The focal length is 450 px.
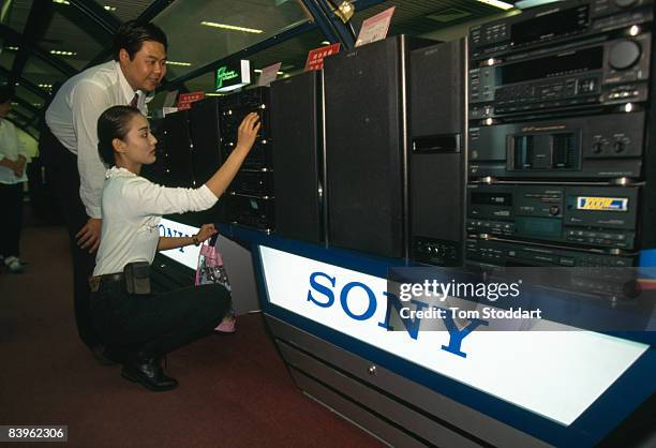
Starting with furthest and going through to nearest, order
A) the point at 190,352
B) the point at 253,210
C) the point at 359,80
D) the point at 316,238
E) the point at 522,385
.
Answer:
the point at 190,352 > the point at 253,210 > the point at 316,238 > the point at 359,80 > the point at 522,385

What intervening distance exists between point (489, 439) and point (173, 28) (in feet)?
21.0

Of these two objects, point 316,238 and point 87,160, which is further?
point 87,160

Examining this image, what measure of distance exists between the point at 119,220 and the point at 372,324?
88 cm

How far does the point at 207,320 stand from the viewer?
5.21 ft

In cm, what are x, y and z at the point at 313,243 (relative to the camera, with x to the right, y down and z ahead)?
(-4, 6, 130)

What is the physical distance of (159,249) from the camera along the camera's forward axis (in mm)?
1810

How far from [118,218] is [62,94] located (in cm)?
61

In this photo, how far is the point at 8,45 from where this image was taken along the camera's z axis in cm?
639

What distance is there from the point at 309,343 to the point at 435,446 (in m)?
0.49

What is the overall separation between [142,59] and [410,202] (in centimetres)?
118

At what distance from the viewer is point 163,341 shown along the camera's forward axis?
1565mm

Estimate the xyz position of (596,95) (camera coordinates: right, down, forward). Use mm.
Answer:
(421, -201, 706)

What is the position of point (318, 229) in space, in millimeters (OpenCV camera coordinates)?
(-26, 17, 1261)

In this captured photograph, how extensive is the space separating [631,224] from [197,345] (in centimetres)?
180

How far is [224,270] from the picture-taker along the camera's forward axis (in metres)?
2.12

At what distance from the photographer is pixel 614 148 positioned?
0.69 m

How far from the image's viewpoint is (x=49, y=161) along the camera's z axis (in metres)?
1.77

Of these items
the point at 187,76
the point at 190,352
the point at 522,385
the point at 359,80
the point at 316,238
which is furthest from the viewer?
the point at 187,76

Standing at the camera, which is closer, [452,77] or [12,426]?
[452,77]

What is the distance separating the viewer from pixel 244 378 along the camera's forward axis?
1.70m

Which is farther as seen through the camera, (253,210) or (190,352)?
(190,352)

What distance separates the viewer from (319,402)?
1487 millimetres
